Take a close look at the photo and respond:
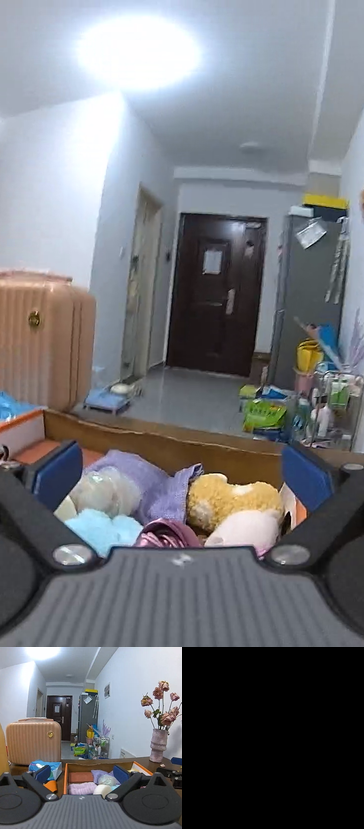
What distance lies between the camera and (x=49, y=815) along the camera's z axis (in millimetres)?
39

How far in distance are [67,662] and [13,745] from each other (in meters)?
3.046

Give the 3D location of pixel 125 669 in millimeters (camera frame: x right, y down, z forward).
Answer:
(598, -1137, 1403)

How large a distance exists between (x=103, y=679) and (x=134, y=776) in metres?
2.917

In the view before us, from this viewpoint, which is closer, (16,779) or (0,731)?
(16,779)

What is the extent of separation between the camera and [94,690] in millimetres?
3103

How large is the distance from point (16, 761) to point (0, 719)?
2697mm

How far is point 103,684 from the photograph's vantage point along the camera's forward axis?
2542mm

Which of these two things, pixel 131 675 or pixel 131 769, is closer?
pixel 131 769

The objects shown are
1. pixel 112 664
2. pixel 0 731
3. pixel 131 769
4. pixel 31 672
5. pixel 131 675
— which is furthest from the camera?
pixel 31 672

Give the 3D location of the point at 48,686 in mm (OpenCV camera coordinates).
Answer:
(-1904, -2404, 4107)

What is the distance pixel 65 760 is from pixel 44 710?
429.8 cm

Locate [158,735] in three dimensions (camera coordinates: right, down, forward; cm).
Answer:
(47.3, -2.2, 62.4)

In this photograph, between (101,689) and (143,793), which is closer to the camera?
(143,793)

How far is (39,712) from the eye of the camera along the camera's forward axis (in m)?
3.638

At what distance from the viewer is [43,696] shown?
12.376 feet

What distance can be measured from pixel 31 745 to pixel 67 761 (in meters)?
0.246

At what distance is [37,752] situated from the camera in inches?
18.38

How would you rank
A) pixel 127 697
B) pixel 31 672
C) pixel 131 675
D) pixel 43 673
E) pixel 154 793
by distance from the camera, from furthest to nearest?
pixel 43 673 > pixel 31 672 > pixel 127 697 > pixel 131 675 > pixel 154 793

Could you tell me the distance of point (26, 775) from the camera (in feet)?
0.260

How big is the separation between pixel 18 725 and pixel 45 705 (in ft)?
14.601

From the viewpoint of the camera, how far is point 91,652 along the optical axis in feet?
6.389

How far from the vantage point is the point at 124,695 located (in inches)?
61.08
